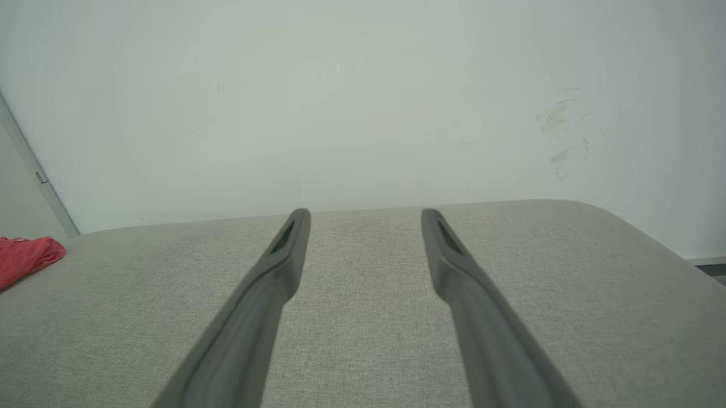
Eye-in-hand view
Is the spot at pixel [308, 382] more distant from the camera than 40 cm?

No.

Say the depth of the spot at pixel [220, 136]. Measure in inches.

26.7

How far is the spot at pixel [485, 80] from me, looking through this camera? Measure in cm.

57.2

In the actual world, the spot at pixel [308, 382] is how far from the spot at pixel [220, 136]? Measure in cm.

63.0

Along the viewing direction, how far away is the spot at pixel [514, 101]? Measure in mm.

580

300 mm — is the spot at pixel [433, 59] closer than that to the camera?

No.

